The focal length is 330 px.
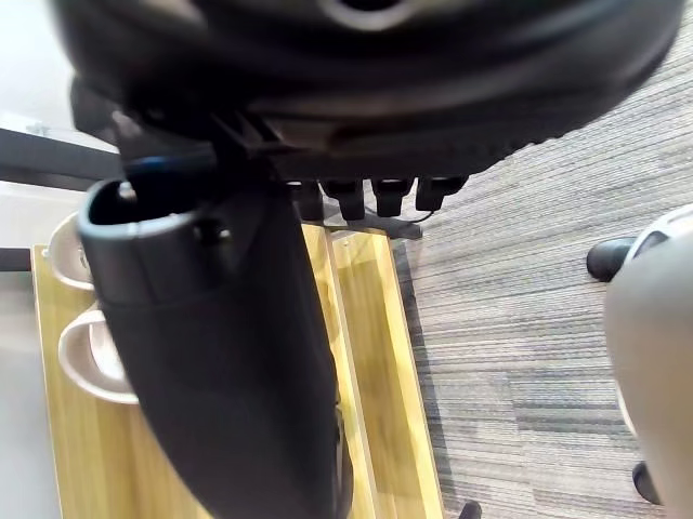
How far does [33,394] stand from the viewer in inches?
13.03

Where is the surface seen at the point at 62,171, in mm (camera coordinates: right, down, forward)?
(-171, -53, 189)

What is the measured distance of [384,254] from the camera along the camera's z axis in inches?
23.01

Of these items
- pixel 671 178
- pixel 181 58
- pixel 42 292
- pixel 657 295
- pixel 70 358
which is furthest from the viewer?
pixel 671 178

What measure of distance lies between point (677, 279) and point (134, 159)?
0.712 feet

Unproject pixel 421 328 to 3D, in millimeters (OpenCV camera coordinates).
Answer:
(135, 131, 649)

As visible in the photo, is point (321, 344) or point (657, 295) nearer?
point (321, 344)

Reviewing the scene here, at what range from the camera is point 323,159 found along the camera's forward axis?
0.056 m

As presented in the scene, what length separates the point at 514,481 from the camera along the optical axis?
556 mm

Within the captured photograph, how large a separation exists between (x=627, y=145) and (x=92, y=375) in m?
0.703

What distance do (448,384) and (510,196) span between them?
1.186 ft

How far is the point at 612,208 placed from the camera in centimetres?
47.9

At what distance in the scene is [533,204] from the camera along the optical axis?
53.8cm

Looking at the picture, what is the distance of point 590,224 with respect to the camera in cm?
49.5

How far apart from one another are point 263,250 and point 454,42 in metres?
0.038

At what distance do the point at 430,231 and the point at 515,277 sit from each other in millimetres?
173

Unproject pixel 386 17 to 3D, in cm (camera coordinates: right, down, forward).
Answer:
(0.4, -2.8, 3.7)

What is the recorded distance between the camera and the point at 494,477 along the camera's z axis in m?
0.574

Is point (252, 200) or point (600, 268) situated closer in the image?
point (252, 200)

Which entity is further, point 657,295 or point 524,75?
point 657,295

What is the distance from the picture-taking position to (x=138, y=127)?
0.049 m

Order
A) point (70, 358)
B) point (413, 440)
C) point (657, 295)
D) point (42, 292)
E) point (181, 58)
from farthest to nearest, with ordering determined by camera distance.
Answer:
point (413, 440) > point (42, 292) > point (70, 358) > point (657, 295) > point (181, 58)

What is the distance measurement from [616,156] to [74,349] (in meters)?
0.692
